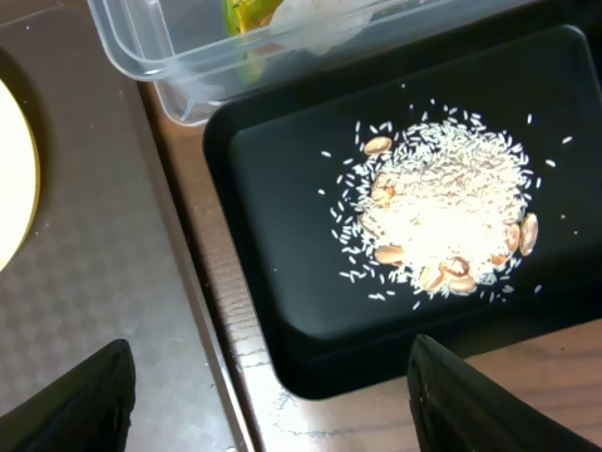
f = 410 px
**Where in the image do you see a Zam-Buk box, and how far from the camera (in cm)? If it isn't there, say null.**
null

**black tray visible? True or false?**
True

